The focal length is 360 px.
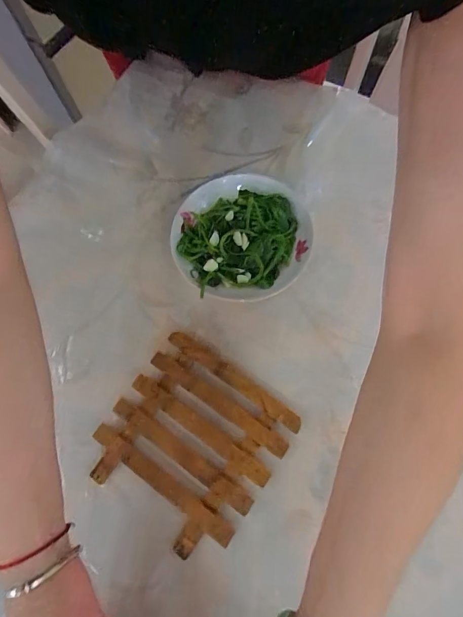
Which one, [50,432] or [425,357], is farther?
[50,432]

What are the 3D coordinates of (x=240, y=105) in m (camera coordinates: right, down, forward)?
(0.013, -0.305, 0.538)

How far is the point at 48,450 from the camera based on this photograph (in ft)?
0.961

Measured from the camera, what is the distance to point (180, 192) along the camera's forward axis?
490 millimetres

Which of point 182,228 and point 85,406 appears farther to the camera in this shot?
point 182,228

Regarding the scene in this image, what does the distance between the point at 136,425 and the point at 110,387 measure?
0.055 m

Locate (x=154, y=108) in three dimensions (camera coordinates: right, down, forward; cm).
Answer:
(-11.5, -30.0, 53.7)

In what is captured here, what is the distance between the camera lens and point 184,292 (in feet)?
1.434

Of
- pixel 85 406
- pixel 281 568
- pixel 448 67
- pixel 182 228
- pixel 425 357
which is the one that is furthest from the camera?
pixel 182 228

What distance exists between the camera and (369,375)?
26.8 centimetres

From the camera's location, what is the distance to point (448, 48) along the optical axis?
163 mm

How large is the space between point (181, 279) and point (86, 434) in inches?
8.00

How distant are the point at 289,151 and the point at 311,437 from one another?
0.375m

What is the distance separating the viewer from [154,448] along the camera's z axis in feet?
1.250

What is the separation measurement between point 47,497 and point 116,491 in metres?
0.108

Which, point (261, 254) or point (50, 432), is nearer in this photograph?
point (50, 432)

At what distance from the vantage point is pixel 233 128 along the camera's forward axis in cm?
52.5

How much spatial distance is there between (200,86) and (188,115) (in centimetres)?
5.3

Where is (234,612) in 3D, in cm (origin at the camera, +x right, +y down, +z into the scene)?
(0.3, 29.1, 34.3)

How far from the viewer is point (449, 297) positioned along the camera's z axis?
0.210m

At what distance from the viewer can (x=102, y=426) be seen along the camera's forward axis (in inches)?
15.41

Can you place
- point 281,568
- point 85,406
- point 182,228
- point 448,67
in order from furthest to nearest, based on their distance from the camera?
point 182,228, point 85,406, point 281,568, point 448,67

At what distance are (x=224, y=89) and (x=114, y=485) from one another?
56.4cm
